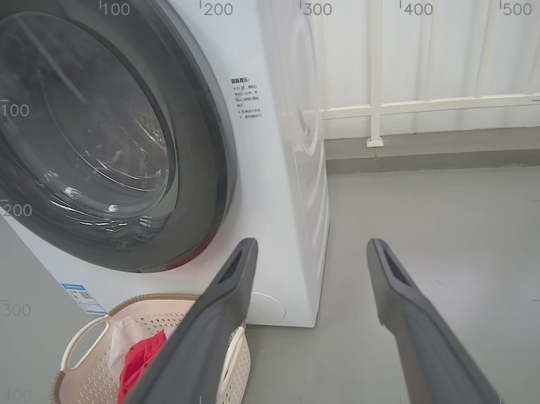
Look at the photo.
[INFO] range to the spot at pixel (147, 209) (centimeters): 50
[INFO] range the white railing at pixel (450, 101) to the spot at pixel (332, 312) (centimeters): 108
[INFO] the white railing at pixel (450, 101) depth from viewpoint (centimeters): 114
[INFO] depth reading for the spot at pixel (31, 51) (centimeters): 44
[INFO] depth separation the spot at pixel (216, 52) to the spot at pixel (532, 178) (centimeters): 62
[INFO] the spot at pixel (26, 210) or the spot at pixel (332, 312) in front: spot at pixel (26, 210)
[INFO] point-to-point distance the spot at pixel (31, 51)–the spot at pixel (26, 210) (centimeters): 28
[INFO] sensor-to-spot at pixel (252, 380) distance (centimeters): 54
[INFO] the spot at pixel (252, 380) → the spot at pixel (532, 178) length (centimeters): 125
